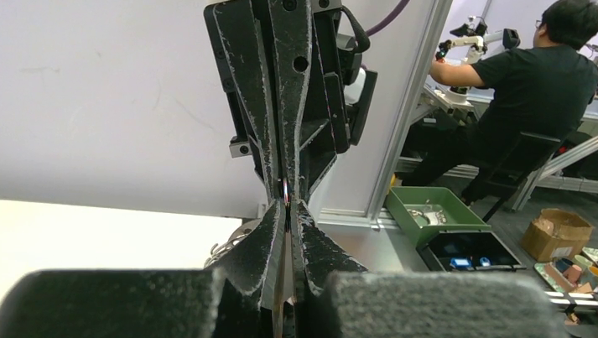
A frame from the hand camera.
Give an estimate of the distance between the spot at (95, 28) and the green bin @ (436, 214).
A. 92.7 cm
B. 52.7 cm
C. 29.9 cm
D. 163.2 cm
A. 92.7 cm
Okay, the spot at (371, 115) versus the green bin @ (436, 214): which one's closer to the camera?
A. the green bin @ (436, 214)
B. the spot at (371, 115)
B. the spot at (371, 115)
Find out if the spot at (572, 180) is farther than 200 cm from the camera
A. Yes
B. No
A. Yes
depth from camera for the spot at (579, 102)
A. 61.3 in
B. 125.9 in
A. 61.3 in
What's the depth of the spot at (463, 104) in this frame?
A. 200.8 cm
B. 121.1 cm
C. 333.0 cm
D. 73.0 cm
A. 200.8 cm
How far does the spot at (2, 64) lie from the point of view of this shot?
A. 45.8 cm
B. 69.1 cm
B. 69.1 cm
